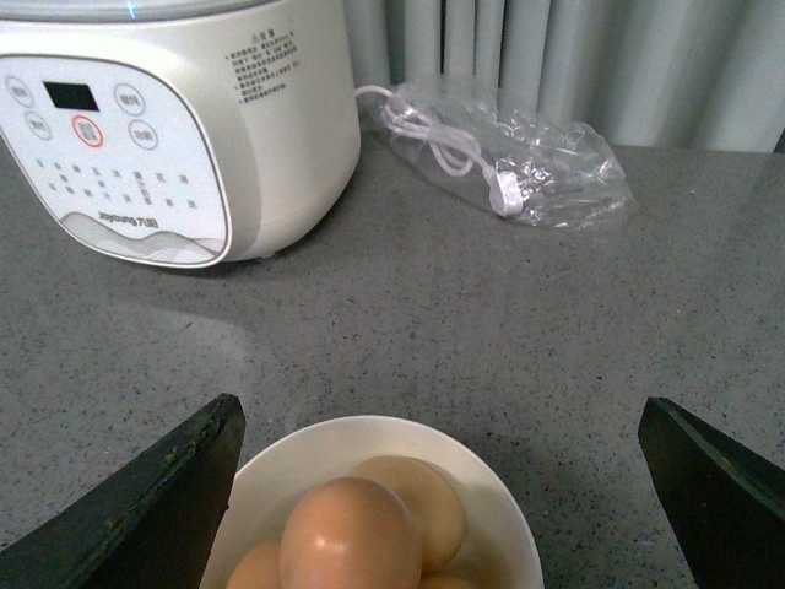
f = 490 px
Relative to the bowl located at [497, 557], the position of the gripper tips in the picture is higher.
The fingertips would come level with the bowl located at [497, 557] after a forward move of 0.03 m.
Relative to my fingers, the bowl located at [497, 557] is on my right.
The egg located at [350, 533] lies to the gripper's left.
